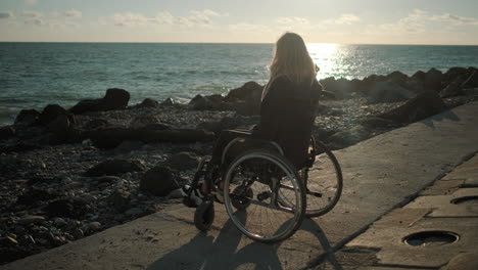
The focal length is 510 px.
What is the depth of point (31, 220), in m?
4.812
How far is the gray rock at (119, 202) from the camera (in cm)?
532.6
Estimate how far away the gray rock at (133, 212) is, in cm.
510.9
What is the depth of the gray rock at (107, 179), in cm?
655.1
